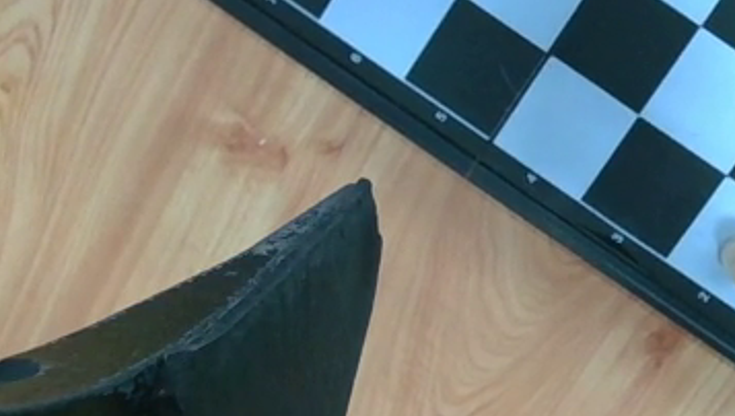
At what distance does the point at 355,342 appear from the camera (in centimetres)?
14.0

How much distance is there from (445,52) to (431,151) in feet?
0.111

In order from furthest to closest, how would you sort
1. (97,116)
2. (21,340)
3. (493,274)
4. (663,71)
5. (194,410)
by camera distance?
1. (21,340)
2. (97,116)
3. (493,274)
4. (663,71)
5. (194,410)

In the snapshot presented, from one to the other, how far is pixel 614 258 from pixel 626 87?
0.058 m

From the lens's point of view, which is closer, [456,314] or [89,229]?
[456,314]

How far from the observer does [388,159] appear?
13.23 inches

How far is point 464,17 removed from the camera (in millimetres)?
295

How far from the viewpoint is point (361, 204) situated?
0.140 m

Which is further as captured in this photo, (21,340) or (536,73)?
(21,340)

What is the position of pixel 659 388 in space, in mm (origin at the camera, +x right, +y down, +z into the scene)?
(107, 67, 322)

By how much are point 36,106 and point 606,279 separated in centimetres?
22.7

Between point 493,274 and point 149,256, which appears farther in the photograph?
point 149,256

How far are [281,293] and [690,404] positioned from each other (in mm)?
256

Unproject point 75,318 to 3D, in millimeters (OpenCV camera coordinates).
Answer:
(-110, 41, 390)

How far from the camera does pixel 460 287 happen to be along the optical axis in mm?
338

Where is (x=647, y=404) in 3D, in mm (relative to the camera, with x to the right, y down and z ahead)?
(103, 73, 324)

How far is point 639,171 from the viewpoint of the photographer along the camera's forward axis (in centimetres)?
28.7

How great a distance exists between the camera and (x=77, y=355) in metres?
0.089

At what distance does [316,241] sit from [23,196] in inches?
11.56

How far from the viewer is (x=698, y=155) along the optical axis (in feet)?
0.917

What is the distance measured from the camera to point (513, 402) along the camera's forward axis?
0.341m

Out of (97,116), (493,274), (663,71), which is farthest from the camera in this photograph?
(97,116)

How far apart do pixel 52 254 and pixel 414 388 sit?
5.94 inches
